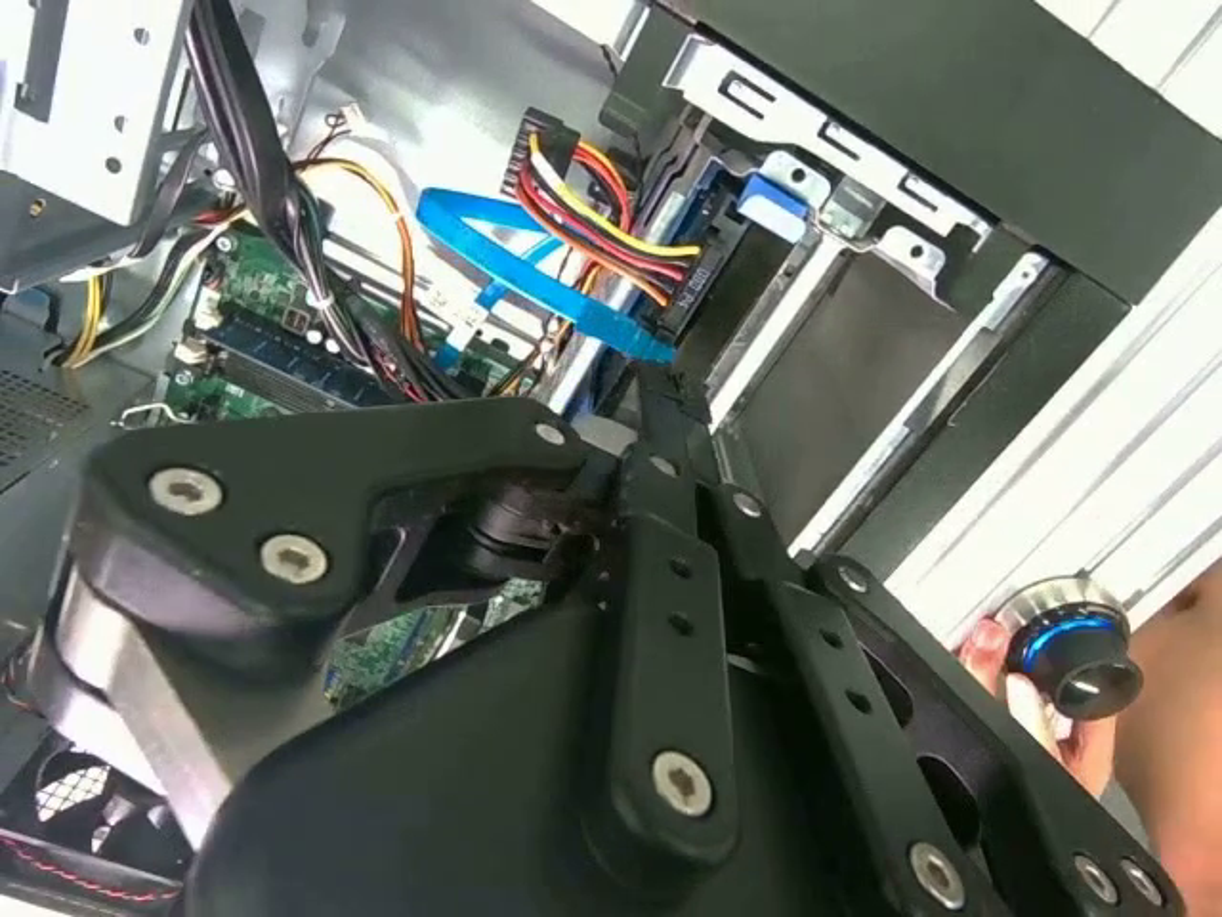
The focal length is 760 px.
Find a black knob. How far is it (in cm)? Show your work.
Location: (1072, 629)
Edges: (1049, 580), (1088, 718)
Size in the image = √((1088 - 1049)² + (718 - 580)²) = 143 px
True size ≈ 7.5 cm
Distance = focal length · true size / size in the image = 760 · 7.5 / 143 = 39.9 cm
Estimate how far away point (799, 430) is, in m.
0.297
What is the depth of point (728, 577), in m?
0.111
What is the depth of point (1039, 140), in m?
0.159
